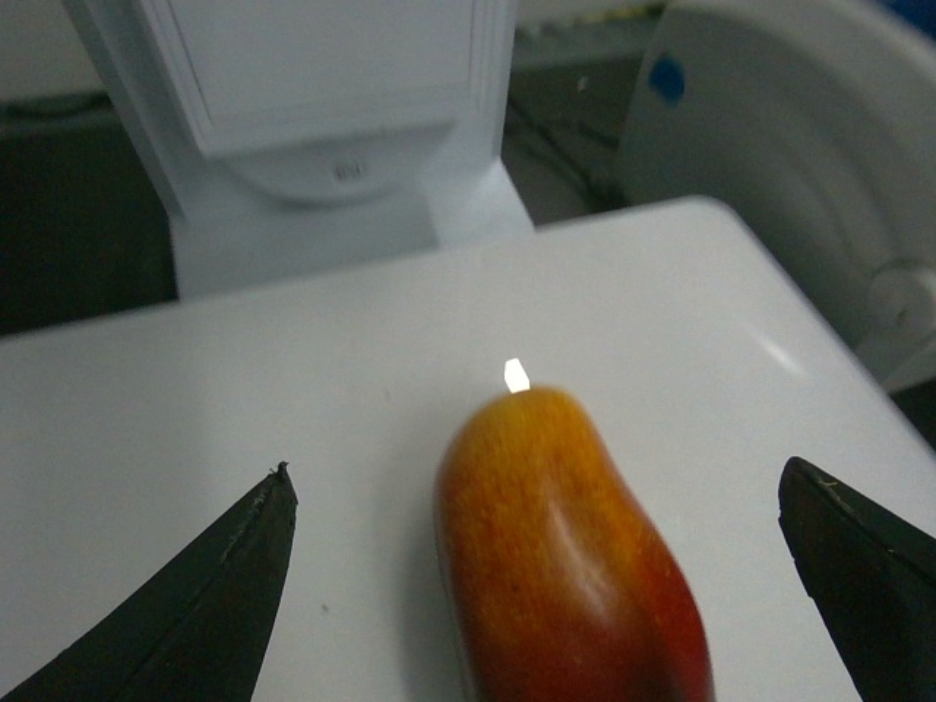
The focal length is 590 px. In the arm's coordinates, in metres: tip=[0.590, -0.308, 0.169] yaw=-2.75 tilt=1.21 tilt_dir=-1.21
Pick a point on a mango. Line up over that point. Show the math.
Mango: pixel (571, 572)
Where the gripper would land: (507, 583)
Gap right in the picture ≈ 0.015 m
Gap up in the picture ≈ 0.002 m
Picture right, in the arm's axes = (cos(yaw), sin(yaw)) = (cos(-2.75), sin(-2.75)) = (-0.924, -0.382)
Picture up, in the arm's axes = (-sin(yaw), cos(yaw)) = (0.382, -0.924)
Move = gap right × picture right + gap up × picture up = 0.015 × (-0.924, -0.382) + 0.002 × (0.382, -0.924) = (-0.013, -0.008) m
Target = tip + move = (0.590, -0.308) + (-0.013, -0.008) = (0.577, -0.316) m
Distance to move = √((-0.013)² + (-0.008)²) = 0.015 m
Lined up before moving (within 0.02 m)? 0.015 < 0.02, so yes
